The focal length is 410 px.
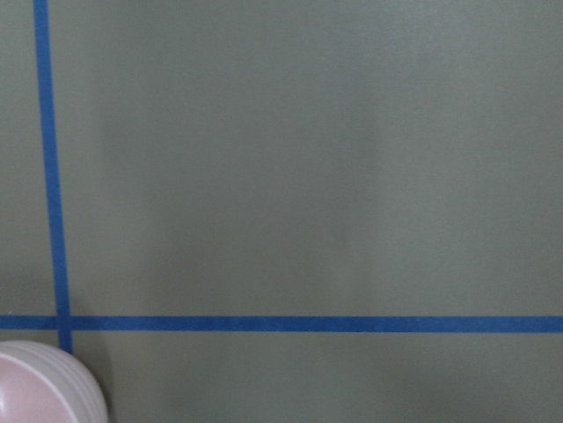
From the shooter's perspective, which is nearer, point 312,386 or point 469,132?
point 469,132

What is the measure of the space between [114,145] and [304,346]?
173 millimetres

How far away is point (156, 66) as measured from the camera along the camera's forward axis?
24.7cm

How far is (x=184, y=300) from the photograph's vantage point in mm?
258

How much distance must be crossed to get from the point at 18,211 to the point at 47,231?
24mm

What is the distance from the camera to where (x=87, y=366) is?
10.55 inches

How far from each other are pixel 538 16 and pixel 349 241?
0.164 meters

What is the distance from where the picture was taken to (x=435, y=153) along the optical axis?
0.777ft

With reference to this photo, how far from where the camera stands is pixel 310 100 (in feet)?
0.789

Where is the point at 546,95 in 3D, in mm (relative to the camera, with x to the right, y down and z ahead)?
(150, -65, 228)

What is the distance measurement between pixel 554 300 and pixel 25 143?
339 mm

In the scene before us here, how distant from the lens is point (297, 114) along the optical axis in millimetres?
242

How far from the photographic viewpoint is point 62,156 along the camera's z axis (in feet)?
0.843

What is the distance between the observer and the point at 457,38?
230mm

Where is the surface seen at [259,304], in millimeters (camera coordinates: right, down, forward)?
(-14, 59, 254)

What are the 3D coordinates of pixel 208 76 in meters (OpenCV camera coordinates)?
(-0.044, -0.081, 0.245)

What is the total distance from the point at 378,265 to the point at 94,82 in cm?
20.8

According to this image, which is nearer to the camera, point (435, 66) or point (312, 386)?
point (435, 66)

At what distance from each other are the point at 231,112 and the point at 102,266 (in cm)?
12.9

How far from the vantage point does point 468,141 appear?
0.234 m
